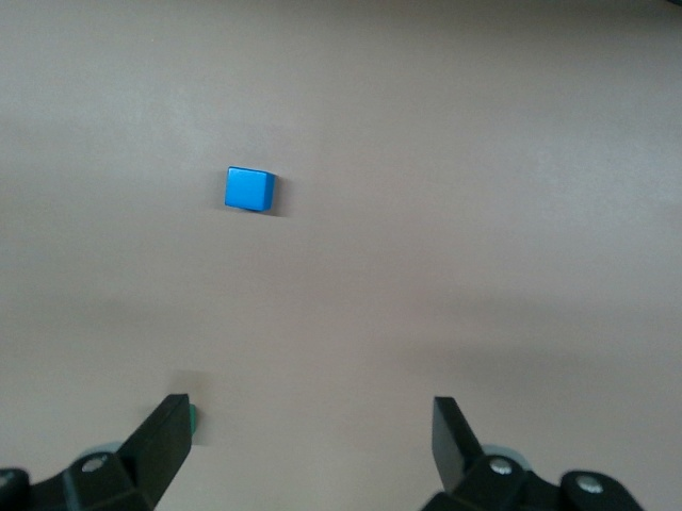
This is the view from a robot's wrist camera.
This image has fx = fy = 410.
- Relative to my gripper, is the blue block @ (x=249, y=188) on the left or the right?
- That's left.
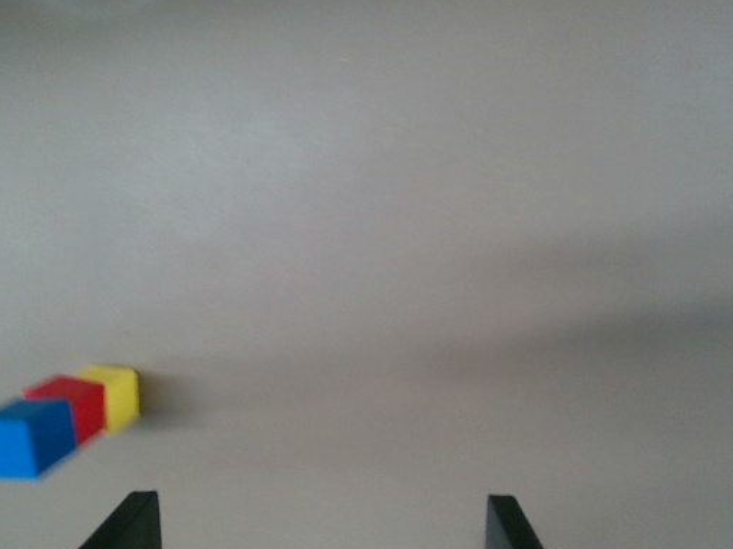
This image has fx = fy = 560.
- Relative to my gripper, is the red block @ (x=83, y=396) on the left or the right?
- That's left.
